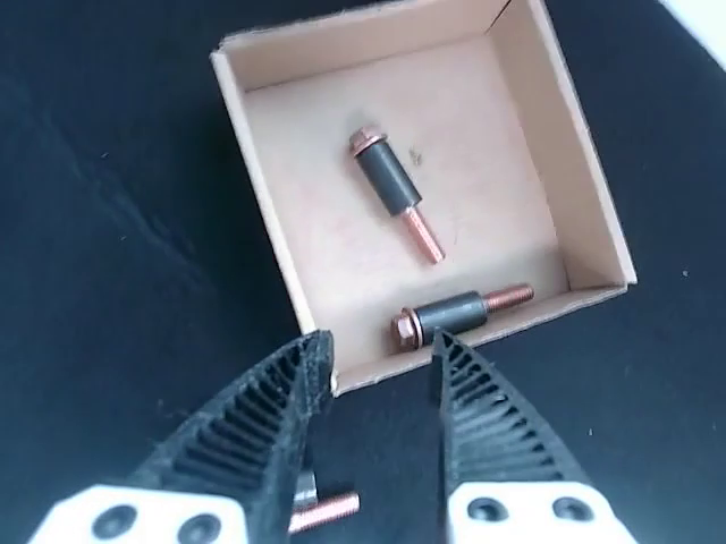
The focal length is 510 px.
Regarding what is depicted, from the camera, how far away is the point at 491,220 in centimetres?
27.8

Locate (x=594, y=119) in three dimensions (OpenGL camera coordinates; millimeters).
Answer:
(139, 85, -303)

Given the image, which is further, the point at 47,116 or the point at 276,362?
the point at 47,116

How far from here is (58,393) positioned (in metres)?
0.239

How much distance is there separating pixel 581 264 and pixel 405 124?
0.385ft

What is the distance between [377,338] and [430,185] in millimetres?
86

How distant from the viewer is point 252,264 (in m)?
0.262

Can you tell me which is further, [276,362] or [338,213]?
[338,213]

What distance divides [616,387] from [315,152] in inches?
8.18

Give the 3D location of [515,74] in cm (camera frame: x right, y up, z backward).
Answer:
(8.5, 10.3, -27.9)

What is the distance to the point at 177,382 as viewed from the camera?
9.79 inches

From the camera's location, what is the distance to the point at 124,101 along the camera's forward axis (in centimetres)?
26.3

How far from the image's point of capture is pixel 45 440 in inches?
9.28

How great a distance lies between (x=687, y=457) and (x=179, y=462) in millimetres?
302

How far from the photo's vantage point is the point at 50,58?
0.853 ft

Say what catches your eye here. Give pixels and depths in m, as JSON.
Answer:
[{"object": "dark grey sleeve", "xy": [390, 189], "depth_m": 0.256}]

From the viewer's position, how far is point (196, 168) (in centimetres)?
26.4
